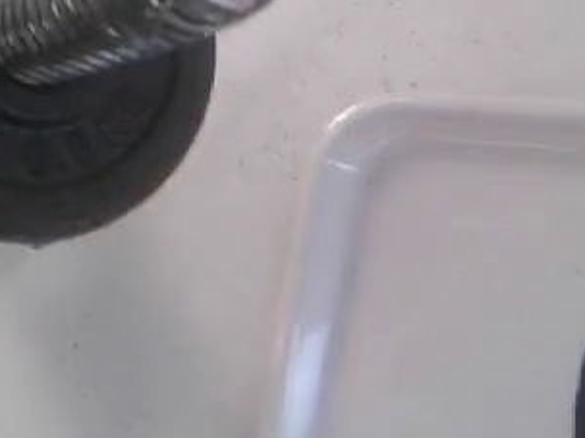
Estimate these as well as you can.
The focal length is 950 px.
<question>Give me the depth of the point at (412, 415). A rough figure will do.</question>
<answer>0.31 m from the camera.</answer>
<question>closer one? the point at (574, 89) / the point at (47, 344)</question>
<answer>That's the point at (574, 89).</answer>
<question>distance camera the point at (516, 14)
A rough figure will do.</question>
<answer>Somewhere near 0.31 m.</answer>
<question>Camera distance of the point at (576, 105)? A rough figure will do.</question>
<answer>It's 0.30 m away.</answer>
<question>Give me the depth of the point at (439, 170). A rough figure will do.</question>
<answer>About 0.32 m.</answer>
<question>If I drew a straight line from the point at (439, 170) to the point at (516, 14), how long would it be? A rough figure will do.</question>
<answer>0.05 m</answer>
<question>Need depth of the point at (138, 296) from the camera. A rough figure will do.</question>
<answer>Its depth is about 0.35 m.</answer>
